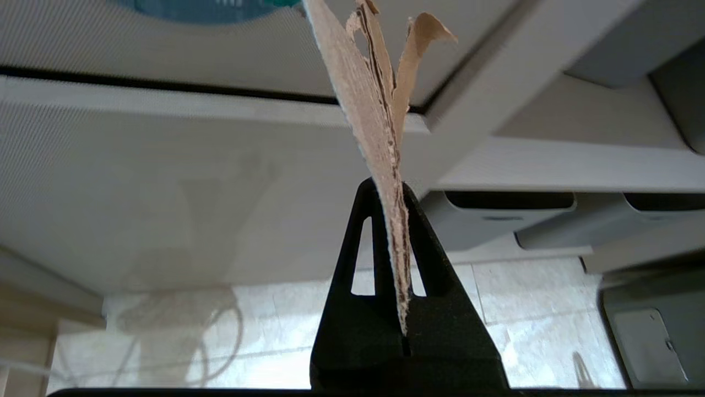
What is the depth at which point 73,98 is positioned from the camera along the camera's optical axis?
187 millimetres

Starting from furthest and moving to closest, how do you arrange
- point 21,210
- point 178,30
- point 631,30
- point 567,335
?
point 567,335 > point 631,30 > point 21,210 > point 178,30

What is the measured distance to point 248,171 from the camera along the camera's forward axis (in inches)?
10.74

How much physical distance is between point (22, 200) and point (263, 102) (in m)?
0.208

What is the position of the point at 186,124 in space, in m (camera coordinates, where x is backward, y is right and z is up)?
(-0.212, -0.098, 0.046)

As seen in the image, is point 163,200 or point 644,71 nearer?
point 163,200

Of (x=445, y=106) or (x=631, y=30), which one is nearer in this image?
(x=445, y=106)

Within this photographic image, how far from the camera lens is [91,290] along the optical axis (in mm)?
605

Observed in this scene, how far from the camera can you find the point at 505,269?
920mm

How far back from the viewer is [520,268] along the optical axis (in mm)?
938

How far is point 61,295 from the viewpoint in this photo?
510 mm

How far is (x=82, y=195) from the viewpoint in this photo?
10.74 inches

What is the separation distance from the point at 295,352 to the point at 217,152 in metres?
0.554

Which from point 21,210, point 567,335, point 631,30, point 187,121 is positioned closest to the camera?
point 187,121

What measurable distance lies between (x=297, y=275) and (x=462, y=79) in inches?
21.29

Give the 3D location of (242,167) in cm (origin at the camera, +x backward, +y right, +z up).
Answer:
(-26.6, -8.2, 2.6)

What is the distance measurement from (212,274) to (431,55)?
506 mm

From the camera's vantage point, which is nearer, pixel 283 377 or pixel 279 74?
pixel 279 74

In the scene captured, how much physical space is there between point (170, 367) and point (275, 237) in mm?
419

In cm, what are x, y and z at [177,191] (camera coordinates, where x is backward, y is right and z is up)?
(-28.8, -14.2, 0.9)

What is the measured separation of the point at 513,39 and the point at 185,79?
0.176m

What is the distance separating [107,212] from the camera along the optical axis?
307 millimetres

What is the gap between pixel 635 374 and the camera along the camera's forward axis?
0.883 meters
